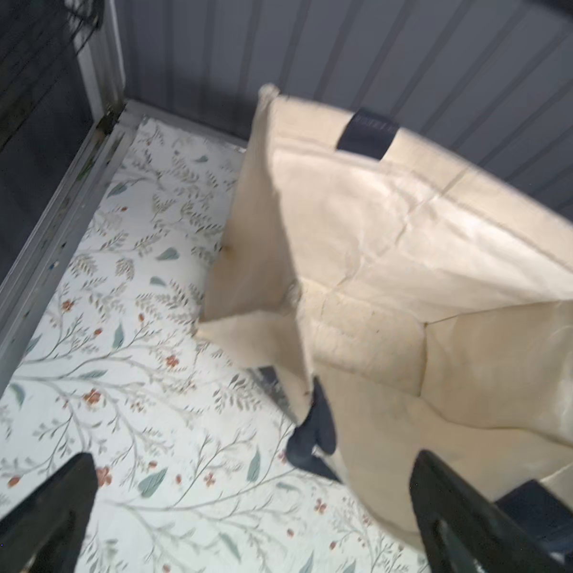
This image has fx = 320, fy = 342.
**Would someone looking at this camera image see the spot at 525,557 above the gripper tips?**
No.

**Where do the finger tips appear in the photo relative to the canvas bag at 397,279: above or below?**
In the photo, the finger tips are below the canvas bag at 397,279.

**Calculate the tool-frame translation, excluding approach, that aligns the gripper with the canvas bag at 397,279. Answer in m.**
Shift 0.17 m to the right and 0.08 m down.

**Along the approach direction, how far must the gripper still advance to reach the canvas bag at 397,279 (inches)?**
Around 11 in forward.

